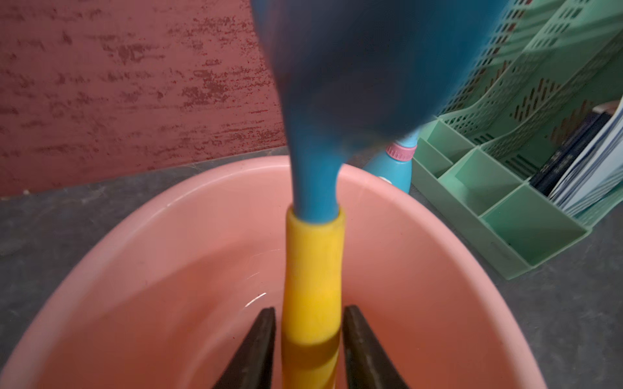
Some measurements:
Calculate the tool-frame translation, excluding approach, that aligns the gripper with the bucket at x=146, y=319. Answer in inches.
Left by 3.8 in, down by 1.3 in.
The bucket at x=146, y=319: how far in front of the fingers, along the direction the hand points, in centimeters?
~2.1 cm.
